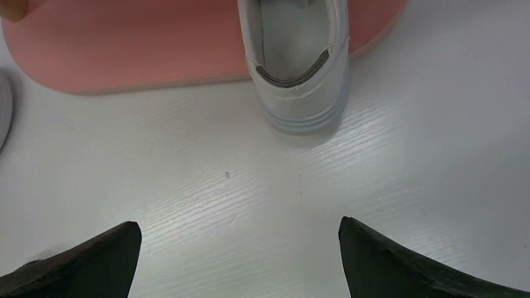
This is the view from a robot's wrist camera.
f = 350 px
The Euclidean distance from the gripper fingertips to the wooden post at (4, 1) is 336 millimeters.
To line up with the white sneaker at (293, 8), the gripper must shift right.
Projected onto the approach axis, the distance from the fingertips to the white sneaker at (293, 8) comes to 170 millimeters.
